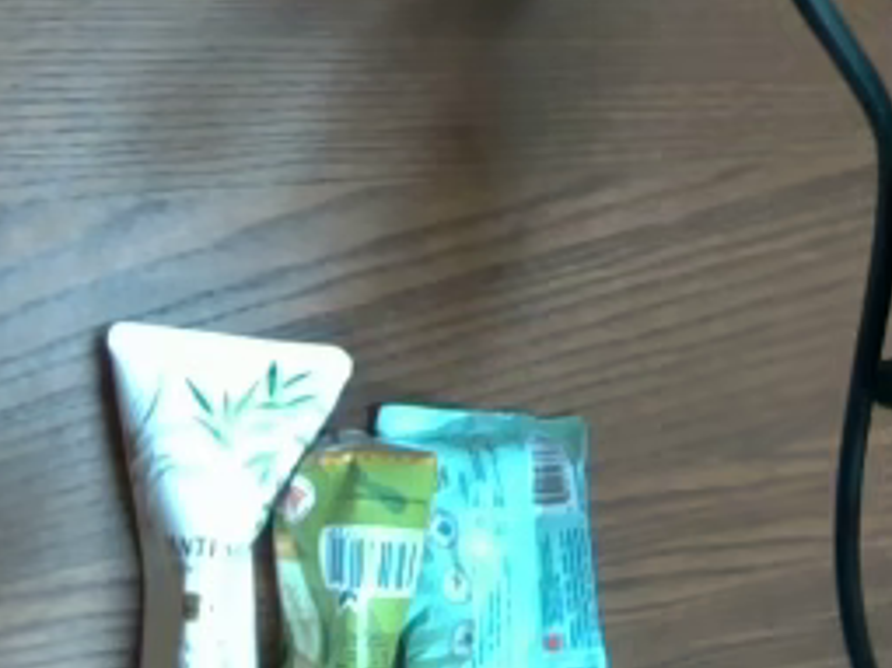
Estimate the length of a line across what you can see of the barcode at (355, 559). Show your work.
True span ≈ 2.9 cm
Endpoints: (322, 557), (416, 563)
Apparent span = sqrt((416 - 322)^2 + (563 - 557)^2) = 94 px
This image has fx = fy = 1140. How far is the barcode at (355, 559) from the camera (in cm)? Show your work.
Depth = focal length * true span / apparent span = 1140 * 2.9 / 94 = 35.2 cm
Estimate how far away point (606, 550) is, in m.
0.44
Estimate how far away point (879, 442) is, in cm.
49.4
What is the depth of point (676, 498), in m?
0.45
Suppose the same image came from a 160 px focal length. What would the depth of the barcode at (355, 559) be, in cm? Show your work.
Depth = focal length * true span / apparent span = 160 * 2.9 / 94 = 4.9 cm
